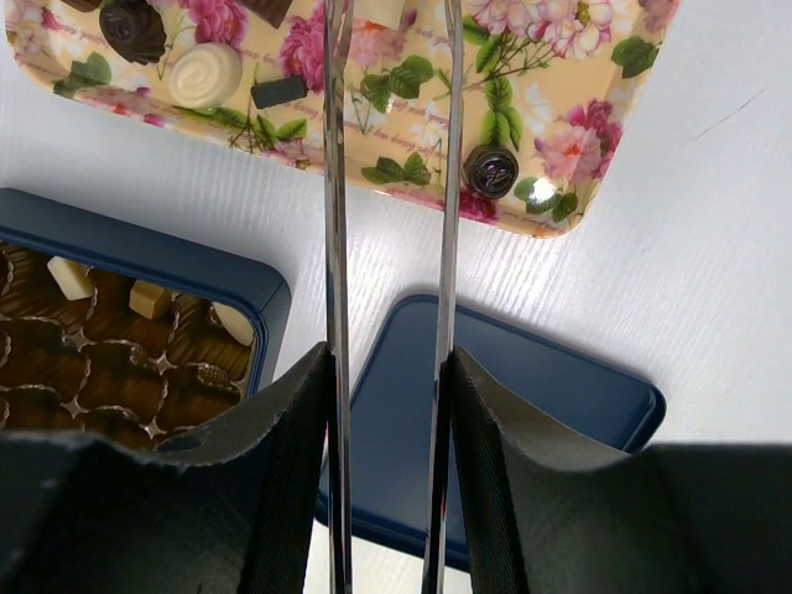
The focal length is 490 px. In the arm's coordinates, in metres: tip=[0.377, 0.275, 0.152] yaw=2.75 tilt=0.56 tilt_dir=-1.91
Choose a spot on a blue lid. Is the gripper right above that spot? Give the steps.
Blue lid: at (600, 401)
Spot straight below the gripper: (400, 255)
Error right in the picture ≈ 0.128 m
Error up in the picture ≈ -0.093 m
Picture right, in the arm's axes = (cos(yaw), sin(yaw)) = (cos(2.75), sin(2.75)) = (-0.924, 0.382)
Picture up, in the arm's axes = (-sin(yaw), cos(yaw)) = (-0.382, -0.924)
Move = error right × picture right + error up × picture up = 0.128 × (-0.924, 0.382) + (-0.093) × (-0.382, -0.924) = (-0.083, 0.135) m
Goal = tip + move = (0.377, 0.275) + (-0.083, 0.135) = (0.294, 0.410) m
Length of the move = √((-0.083)² + 0.135²) = 0.158 m
Lined up (within 0.02 m)? 0.158 ≥ 0.02, so no
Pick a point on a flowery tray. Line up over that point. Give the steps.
Flowery tray: at (557, 68)
Spot straight below the gripper: (400, 255)
Error right in the picture ≈ 0.077 m
Error up in the picture ≈ 0.098 m
Picture right, in the arm's axes = (cos(yaw), sin(yaw)) = (cos(2.75), sin(2.75)) = (-0.924, 0.382)
Picture up, in the arm's axes = (-sin(yaw), cos(yaw)) = (-0.382, -0.924)
Move = error right × picture right + error up × picture up = 0.077 × (-0.924, 0.382) + 0.098 × (-0.382, -0.924) = (-0.109, -0.061) m
Goal = tip + move = (0.377, 0.275) + (-0.109, -0.061) = (0.268, 0.214) m
Length of the move = √((-0.109)² + (-0.061)²) = 0.125 m
Lined up already (within 0.02 m)? 0.125 ≥ 0.02, so no
